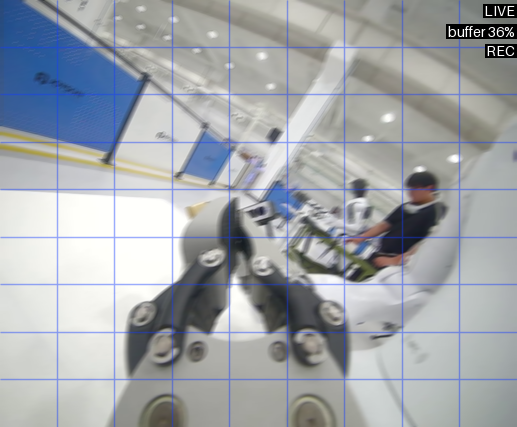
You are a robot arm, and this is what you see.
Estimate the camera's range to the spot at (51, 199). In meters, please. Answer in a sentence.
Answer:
From the look of it, the spot at (51, 199) is 0.42 m from the camera.
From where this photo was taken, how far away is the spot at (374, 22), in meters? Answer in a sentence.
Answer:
The image puts the spot at (374, 22) at a depth of 2.99 m.
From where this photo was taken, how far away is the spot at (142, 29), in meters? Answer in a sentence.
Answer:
The distance from the camera to the spot at (142, 29) is 5.59 m.
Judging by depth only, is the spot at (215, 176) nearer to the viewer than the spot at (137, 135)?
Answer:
no
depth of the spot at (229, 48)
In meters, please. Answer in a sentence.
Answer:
The estimated depth of the spot at (229, 48) from the camera is 5.24 m.
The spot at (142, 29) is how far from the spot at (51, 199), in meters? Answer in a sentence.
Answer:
A string stretched from the spot at (51, 199) to the spot at (142, 29) would measure 8.27 m.
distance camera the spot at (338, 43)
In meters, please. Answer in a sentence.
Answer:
The distance from the camera to the spot at (338, 43) is 3.14 m.
